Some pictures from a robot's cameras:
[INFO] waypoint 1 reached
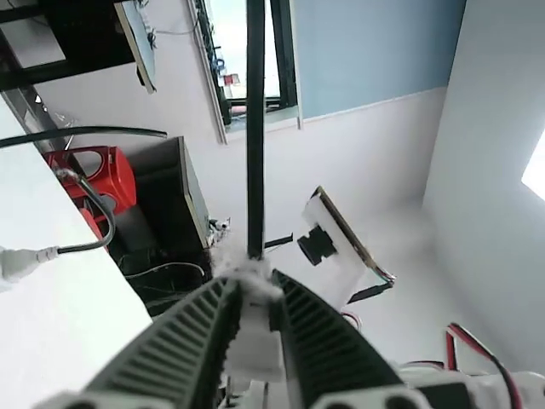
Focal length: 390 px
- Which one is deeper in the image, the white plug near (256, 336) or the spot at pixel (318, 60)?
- the spot at pixel (318, 60)
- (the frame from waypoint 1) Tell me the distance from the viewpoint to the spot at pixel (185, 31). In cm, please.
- ~187.4 centimeters
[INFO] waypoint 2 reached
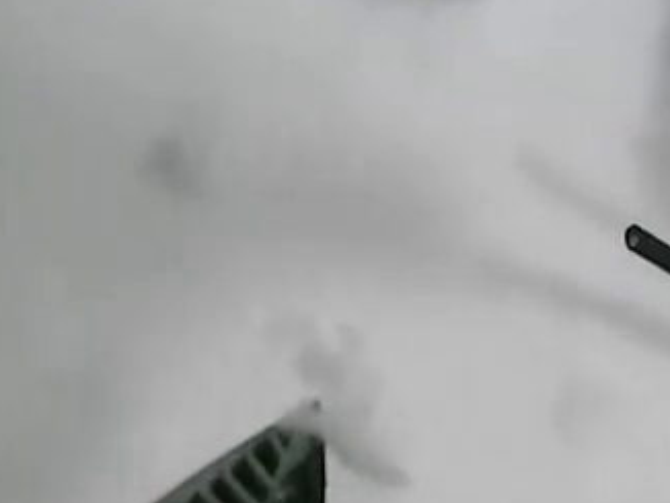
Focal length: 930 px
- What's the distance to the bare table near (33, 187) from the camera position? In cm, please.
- ~14.9 centimeters
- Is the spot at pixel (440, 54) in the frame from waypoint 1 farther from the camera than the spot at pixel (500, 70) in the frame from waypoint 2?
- yes
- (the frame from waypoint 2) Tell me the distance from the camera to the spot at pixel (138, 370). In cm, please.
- ~15.5 centimeters
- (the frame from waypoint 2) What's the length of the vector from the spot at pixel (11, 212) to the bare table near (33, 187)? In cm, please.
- ~0.5 centimeters
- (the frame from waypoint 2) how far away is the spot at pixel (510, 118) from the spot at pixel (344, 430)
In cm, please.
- ~6.3 centimeters
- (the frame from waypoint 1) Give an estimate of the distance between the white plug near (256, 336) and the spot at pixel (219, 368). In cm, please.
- ~3.3 centimeters
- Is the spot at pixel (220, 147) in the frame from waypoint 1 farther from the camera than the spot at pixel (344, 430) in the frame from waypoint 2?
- yes
